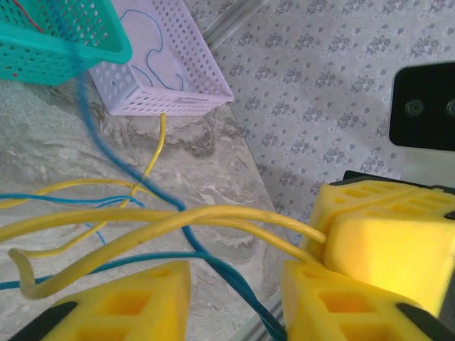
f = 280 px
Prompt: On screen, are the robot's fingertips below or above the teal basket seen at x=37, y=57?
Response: Below.

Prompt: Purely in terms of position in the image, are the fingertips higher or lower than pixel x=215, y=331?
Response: Higher.

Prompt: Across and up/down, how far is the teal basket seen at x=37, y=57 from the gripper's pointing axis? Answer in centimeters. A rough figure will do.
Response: Left by 19 centimeters, up by 6 centimeters.

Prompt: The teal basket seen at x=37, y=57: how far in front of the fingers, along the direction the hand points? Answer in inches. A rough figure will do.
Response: 9 inches.

